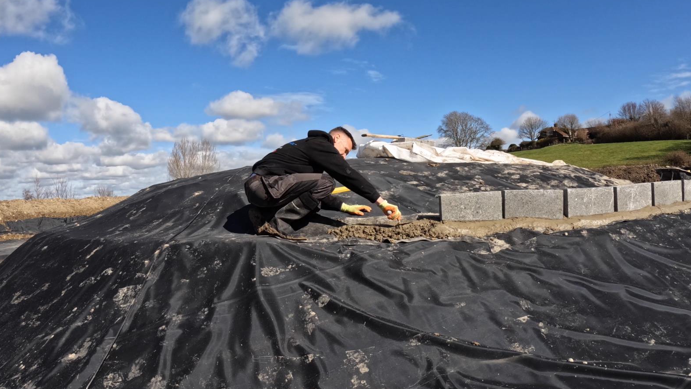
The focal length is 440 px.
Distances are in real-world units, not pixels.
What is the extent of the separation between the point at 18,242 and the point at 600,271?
15.1 metres

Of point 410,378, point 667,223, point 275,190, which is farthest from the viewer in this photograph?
point 667,223

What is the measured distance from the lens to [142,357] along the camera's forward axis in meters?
2.43

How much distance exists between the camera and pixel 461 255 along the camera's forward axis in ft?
9.83

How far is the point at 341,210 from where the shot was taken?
3660 mm

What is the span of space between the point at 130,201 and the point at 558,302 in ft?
16.0

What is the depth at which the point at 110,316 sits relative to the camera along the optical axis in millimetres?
2779

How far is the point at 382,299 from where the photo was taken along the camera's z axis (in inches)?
103

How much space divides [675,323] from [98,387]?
132 inches

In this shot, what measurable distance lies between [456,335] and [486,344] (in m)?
0.16

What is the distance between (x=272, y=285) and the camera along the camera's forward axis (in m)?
2.73

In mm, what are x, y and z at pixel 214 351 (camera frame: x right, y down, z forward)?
(-714, 855, 2406)

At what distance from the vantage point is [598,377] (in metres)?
2.25

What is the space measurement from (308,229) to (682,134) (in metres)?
31.7

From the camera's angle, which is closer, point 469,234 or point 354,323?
point 354,323

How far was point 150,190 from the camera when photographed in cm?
584

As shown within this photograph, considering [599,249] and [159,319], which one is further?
[599,249]

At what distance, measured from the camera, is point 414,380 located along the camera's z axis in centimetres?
221

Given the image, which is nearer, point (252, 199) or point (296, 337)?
point (296, 337)

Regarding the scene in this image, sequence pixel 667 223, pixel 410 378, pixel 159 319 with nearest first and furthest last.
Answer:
pixel 410 378 → pixel 159 319 → pixel 667 223

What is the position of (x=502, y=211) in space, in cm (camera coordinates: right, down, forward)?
(128, 14, 362)

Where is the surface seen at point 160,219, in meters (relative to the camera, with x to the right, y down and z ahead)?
(-1.79, 0.24, 4.29)

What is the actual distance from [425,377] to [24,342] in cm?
258
